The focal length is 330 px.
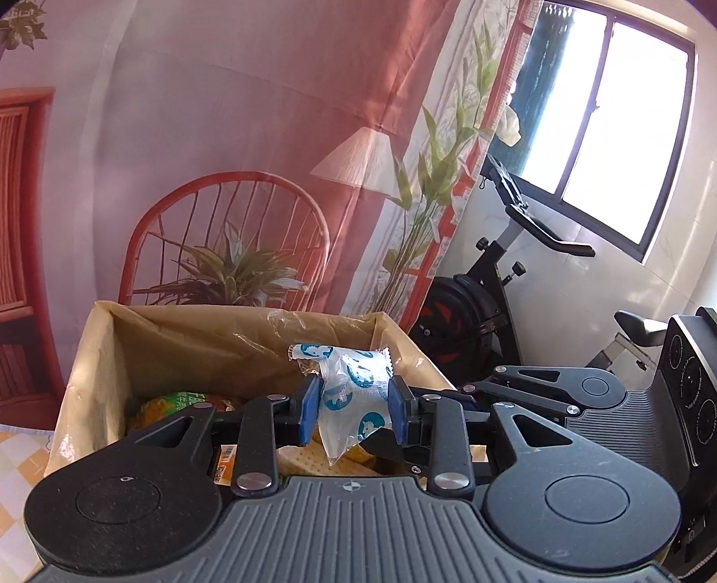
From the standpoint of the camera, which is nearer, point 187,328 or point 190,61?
point 187,328

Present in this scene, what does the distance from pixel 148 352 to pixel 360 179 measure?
1.639ft

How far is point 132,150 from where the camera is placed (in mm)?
320

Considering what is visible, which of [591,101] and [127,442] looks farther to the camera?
[591,101]

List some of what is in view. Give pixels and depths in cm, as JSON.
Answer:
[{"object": "open cardboard box", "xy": [108, 359], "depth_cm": 21.5}, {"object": "exercise bike", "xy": [484, 314], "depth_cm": 119.2}]

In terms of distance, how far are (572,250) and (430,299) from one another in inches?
24.60

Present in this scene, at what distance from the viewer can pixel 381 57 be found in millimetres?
478

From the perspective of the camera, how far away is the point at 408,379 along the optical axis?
1.043ft

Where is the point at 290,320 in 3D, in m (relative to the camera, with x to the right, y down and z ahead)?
(-0.060, 0.017, 0.322)

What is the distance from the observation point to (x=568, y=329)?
111.7 cm

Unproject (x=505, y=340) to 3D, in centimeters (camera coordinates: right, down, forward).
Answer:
(57.0, 13.9, 115.1)

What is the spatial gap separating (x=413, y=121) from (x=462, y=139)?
223mm

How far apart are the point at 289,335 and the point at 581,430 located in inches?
10.36

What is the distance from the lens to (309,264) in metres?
0.66

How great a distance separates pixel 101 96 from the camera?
0.25 meters

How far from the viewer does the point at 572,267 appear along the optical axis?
1145mm

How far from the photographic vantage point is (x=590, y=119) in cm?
110.5

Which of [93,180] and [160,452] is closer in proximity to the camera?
[160,452]
